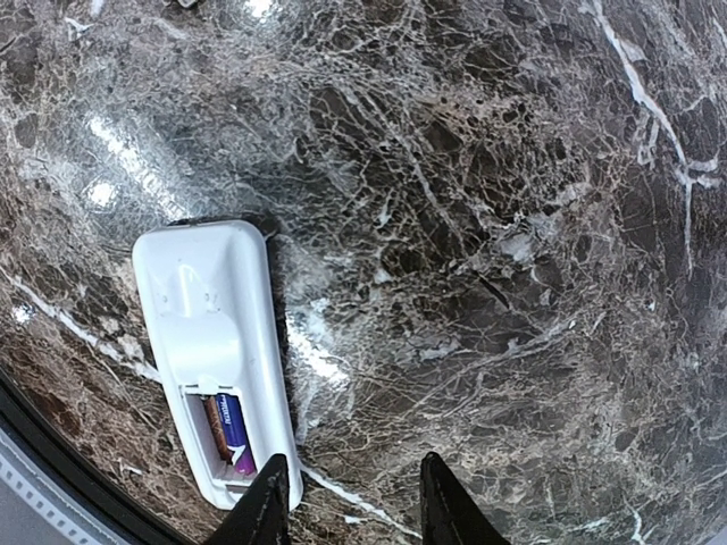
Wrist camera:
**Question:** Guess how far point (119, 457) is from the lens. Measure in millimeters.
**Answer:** The depth is 170 millimeters.

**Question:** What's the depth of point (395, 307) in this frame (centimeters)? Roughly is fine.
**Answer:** Its depth is about 14 centimeters.

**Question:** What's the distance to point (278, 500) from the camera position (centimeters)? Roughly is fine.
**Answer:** It's 8 centimeters away.

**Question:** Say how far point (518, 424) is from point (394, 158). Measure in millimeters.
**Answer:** Approximately 127 millimeters.

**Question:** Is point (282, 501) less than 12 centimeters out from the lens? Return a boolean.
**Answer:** True

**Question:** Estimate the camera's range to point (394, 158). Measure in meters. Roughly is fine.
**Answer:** That's 0.13 meters.

